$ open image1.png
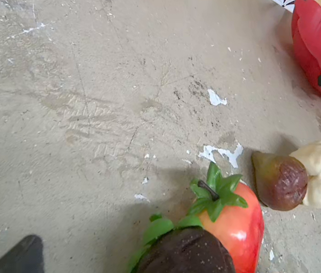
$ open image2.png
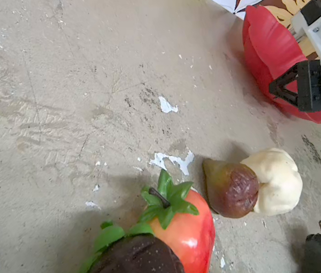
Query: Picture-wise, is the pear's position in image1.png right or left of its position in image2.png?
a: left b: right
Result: b: right
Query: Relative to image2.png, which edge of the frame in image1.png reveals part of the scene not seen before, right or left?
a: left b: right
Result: a: left
